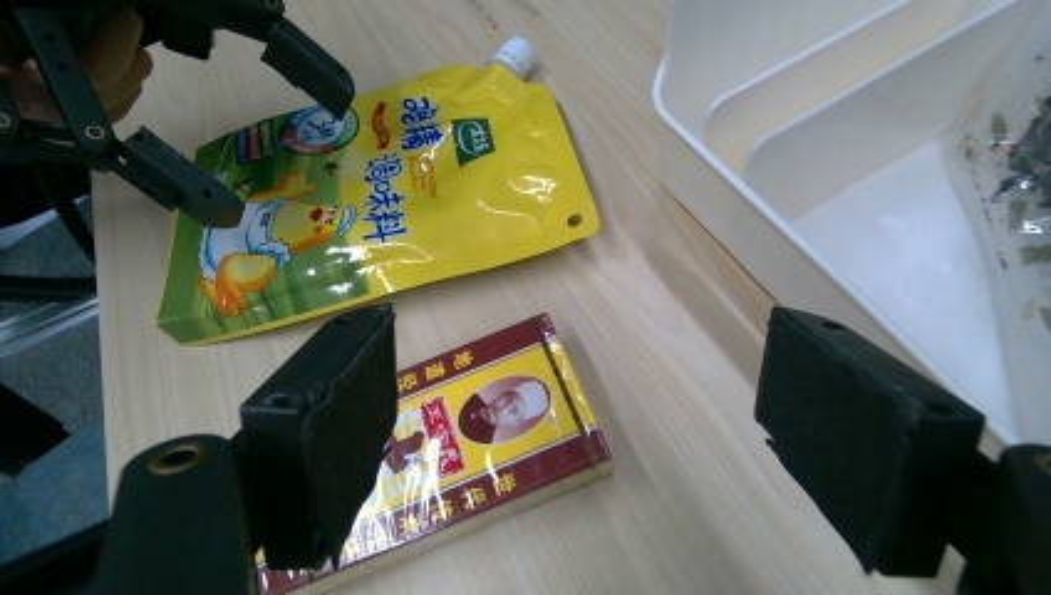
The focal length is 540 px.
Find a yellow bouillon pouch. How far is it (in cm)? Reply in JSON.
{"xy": [410, 192], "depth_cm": 25.1}
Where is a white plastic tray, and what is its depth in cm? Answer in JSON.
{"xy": [782, 147], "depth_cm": 18.0}
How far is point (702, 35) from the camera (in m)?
0.21
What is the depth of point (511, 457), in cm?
17.7
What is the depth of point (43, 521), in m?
0.31
